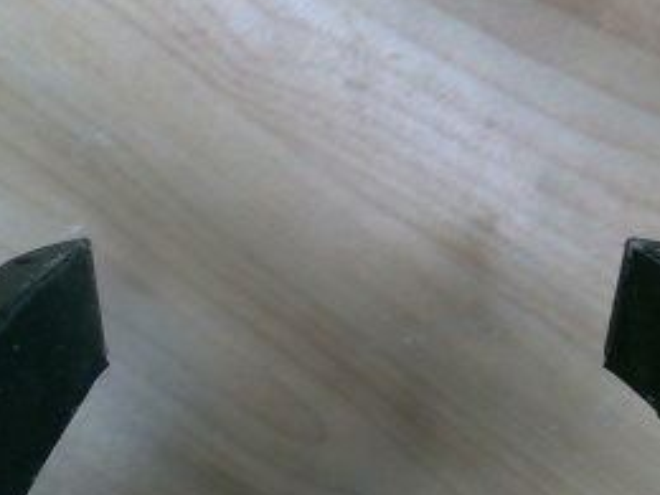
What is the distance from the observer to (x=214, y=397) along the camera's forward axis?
0.12 metres

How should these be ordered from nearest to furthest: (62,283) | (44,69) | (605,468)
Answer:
(62,283), (44,69), (605,468)

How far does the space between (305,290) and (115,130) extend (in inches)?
1.94

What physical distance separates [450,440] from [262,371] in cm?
4.4

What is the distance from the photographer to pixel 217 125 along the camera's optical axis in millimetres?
109

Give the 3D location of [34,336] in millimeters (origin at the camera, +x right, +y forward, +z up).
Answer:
(-37, 69, -11)

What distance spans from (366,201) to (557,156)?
0.04 meters

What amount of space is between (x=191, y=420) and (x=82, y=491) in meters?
0.03

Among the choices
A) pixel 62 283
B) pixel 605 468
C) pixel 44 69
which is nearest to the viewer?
pixel 62 283

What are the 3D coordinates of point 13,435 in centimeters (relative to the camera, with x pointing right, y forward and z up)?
(-3.7, 6.5, -2.2)

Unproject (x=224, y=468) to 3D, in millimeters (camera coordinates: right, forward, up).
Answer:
(-22, 118, -47)

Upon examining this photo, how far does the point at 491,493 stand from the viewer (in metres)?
0.12

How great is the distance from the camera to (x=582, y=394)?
0.12m

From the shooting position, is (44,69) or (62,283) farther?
(44,69)

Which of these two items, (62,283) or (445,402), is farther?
(445,402)

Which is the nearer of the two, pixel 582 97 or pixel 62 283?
pixel 62 283

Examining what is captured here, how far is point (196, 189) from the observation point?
0.11 meters

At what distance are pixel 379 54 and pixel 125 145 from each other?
0.05 m

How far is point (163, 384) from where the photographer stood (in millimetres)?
114

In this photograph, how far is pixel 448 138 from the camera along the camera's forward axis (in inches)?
4.50

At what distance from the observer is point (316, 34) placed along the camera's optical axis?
0.11 metres

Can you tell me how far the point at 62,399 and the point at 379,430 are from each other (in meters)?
0.07

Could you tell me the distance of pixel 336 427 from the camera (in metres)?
0.12
